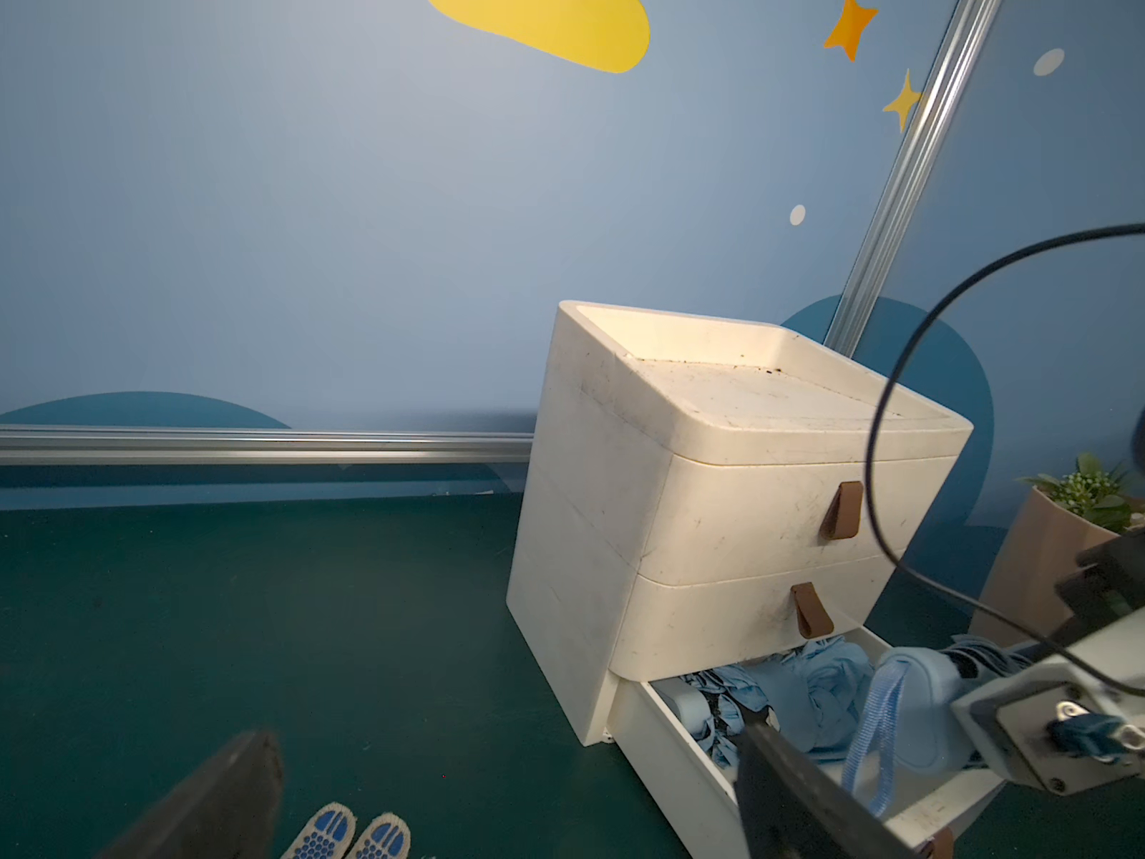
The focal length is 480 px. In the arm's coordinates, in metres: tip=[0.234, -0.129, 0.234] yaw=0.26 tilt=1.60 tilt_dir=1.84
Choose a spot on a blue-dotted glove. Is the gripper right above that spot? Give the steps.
Blue-dotted glove: pixel (347, 832)
Going straight down, the gripper lands: below the image
Error right in the image ≈ -0.059 m
Error up in the image ≈ 0.105 m
Image right, in the arm's axes = (cos(yaw), sin(yaw)) = (cos(0.26), sin(0.26)) = (0.966, 0.257)
Image up, in the arm's axes = (-sin(yaw), cos(yaw)) = (-0.257, 0.966)
Move = error right * image right + error up * image up = -0.059 * (0.966, 0.257) + 0.105 * (-0.257, 0.966) = (-0.084, 0.086) m
New position = tip + move = (0.234, -0.129) + (-0.084, 0.086) = (0.150, -0.043) m
Distance to move = sqrt((-0.084)^2 + 0.086^2) = 0.120 m
Lined up (within 0.02 m)? 0.120 >= 0.02, so no
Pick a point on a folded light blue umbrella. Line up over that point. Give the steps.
Folded light blue umbrella: pixel (816, 691)
Going straight down, the gripper lands: below the image
Error right in the image ≈ 0.256 m
Error up in the image ≈ 0.189 m
Image right, in the arm's axes = (cos(yaw), sin(yaw)) = (cos(0.26), sin(0.26)) = (0.966, 0.257)
Image up, in the arm's axes = (-sin(yaw), cos(yaw)) = (-0.257, 0.966)
Move = error right * image right + error up * image up = 0.256 * (0.966, 0.257) + 0.189 * (-0.257, 0.966) = (0.199, 0.248) m
New position = tip + move = (0.234, -0.129) + (0.199, 0.248) = (0.433, 0.119) m
Distance to move = sqrt(0.199^2 + 0.248^2) = 0.318 m
Lined up before moving (within 0.02 m)? 0.318 >= 0.02, so no
